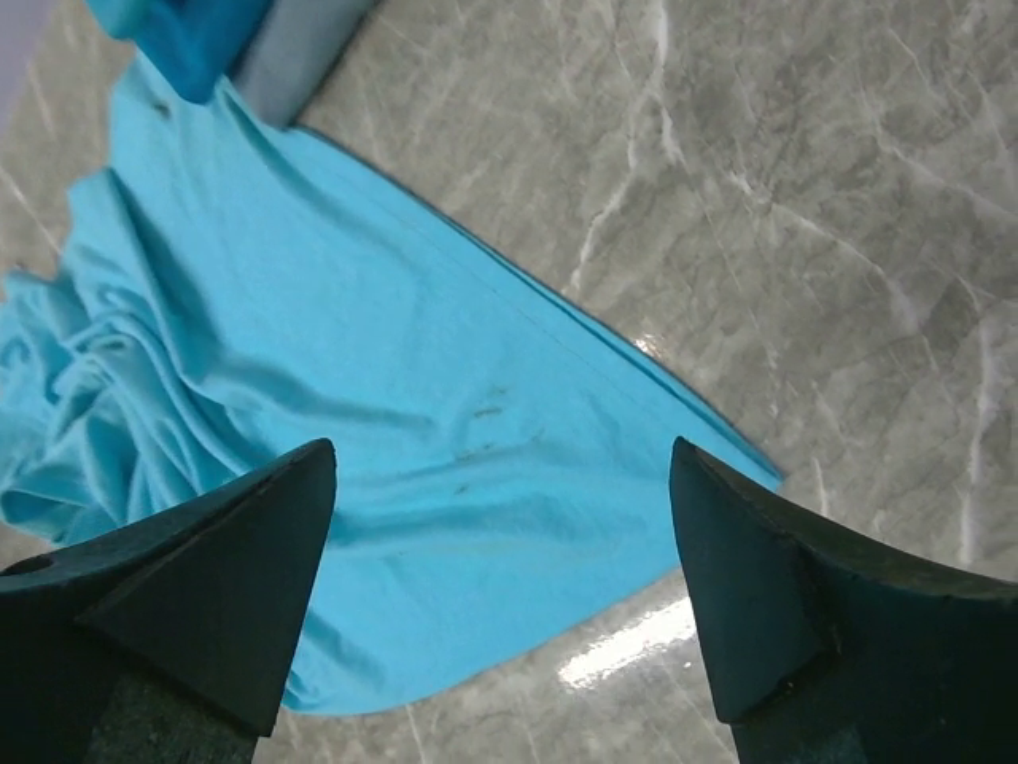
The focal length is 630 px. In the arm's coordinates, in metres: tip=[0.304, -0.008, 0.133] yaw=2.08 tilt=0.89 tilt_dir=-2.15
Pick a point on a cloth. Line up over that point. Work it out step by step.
Cloth: pixel (256, 298)
Where the gripper would land: (662, 392)
Offset right in the picture ≈ -0.239 m
Offset up in the picture ≈ 0.040 m
Picture right, in the arm's axes = (cos(yaw), sin(yaw)) = (cos(2.08), sin(2.08)) = (-0.487, 0.873)
Picture up, in the arm's axes = (-sin(yaw), cos(yaw)) = (-0.873, -0.487)
Move = offset right × picture right + offset up × picture up = -0.239 × (-0.487, 0.873) + 0.040 × (-0.873, -0.487) = (0.081, -0.228) m
New position = tip + move = (0.304, -0.008) + (0.081, -0.228) = (0.385, -0.236) m
Distance to move = √(0.081² + (-0.228)²) = 0.242 m
Already lined up (within 0.02 m)? 0.242 ≥ 0.02, so no
